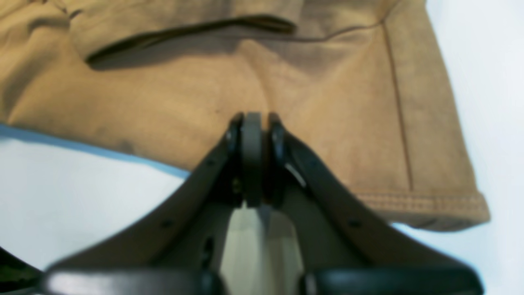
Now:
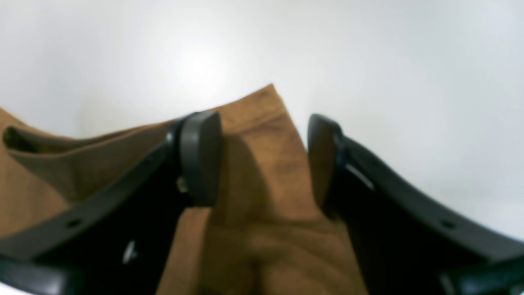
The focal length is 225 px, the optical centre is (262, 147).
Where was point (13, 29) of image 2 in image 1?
out of view
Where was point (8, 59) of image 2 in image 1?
out of view
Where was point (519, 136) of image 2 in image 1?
out of view
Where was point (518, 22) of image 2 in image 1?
out of view
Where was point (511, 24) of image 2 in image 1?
out of view
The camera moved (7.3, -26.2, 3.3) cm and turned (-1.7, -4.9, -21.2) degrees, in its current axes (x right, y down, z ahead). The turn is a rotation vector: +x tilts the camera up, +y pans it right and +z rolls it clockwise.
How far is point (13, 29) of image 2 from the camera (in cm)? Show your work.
Match in image 1: out of view, so can't triangulate
Depth ≈ 15.4 cm
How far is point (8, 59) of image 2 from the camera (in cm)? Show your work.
Match in image 1: out of view, so can't triangulate
Depth ≈ 15.2 cm
